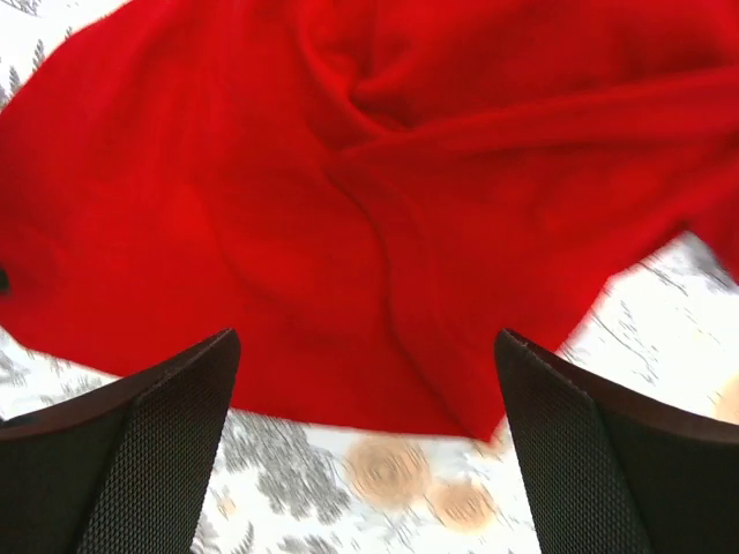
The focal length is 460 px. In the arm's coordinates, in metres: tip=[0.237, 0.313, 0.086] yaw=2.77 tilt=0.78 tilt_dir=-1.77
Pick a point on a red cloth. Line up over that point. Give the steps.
Red cloth: pixel (367, 185)
Spot straight below the gripper: (392, 306)
Error right in the image ≈ -0.011 m
Error up in the image ≈ 0.057 m
Image right, in the arm's axes = (cos(yaw), sin(yaw)) = (cos(2.77), sin(2.77)) = (-0.932, 0.363)
Image up, in the arm's axes = (-sin(yaw), cos(yaw)) = (-0.363, -0.932)
Move = error right · image right + error up · image up = -0.011 · (-0.932, 0.363) + 0.057 · (-0.363, -0.932) = (-0.010, -0.057) m
New position = tip + move = (0.237, 0.313) + (-0.010, -0.057) = (0.227, 0.256) m
Distance to move = √((-0.010)² + (-0.057)²) = 0.058 m
Lined up before moving (within 0.02 m)? 0.058 ≥ 0.02, so no
